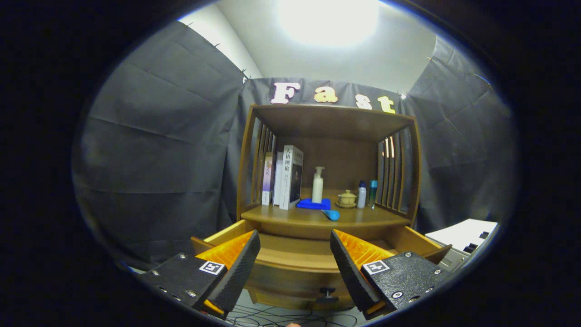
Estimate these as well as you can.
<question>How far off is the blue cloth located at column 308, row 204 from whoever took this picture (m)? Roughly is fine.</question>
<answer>Roughly 0.57 m</answer>
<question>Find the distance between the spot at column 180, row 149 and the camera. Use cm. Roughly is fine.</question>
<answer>Roughly 72 cm</answer>
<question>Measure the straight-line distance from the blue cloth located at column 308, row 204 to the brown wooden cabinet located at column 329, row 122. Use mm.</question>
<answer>Roughly 367 mm</answer>
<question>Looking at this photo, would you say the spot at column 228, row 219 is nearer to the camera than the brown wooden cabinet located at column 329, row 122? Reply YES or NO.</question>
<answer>NO</answer>
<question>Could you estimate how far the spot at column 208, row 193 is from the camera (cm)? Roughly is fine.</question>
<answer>Roughly 89 cm</answer>
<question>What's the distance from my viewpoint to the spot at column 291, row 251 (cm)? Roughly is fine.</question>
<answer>Roughly 37 cm</answer>
